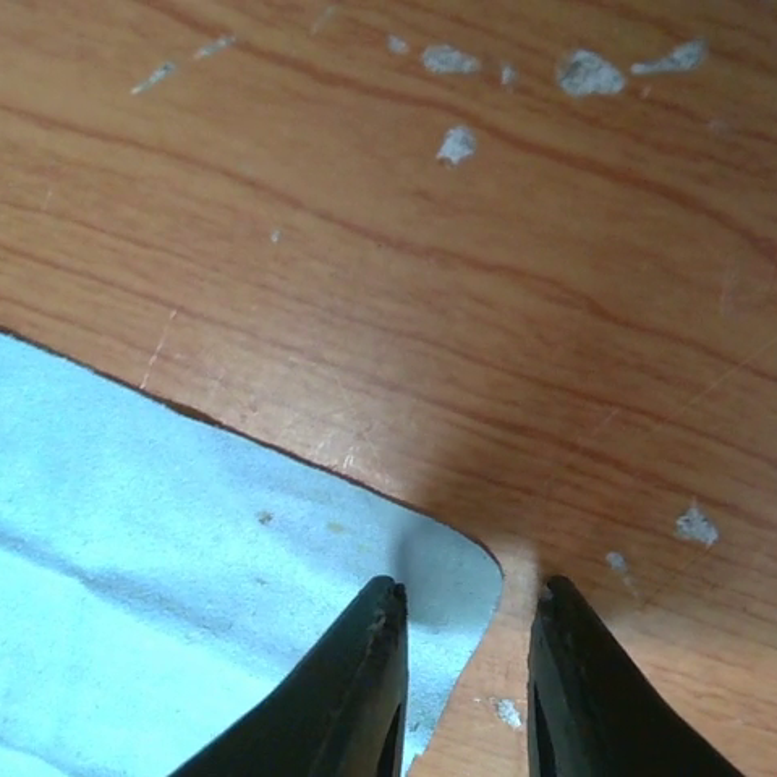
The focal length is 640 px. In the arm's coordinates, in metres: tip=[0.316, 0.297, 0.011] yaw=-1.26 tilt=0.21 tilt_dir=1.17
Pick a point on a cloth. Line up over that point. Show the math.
Cloth: pixel (140, 583)
Going straight down, the gripper lands at: (474, 594)
Error right in the image ≈ -0.058 m
Error up in the image ≈ -0.003 m
Image right, in the arm's axes = (cos(yaw), sin(yaw)) = (cos(-1.26), sin(-1.26)) = (0.306, -0.952)
Image up, in the arm's axes = (-sin(yaw), cos(yaw)) = (0.952, 0.306)
Move = error right * image right + error up * image up = -0.058 * (0.306, -0.952) + (-0.003) * (0.952, 0.306) = (-0.021, 0.054) m
Target = tip + move = (0.316, 0.297) + (-0.021, 0.054) = (0.295, 0.351) m
Length of the move = sqrt((-0.021)^2 + 0.054^2) = 0.058 m
Lined up already (within 0.02 m)? 0.058 >= 0.02, so no
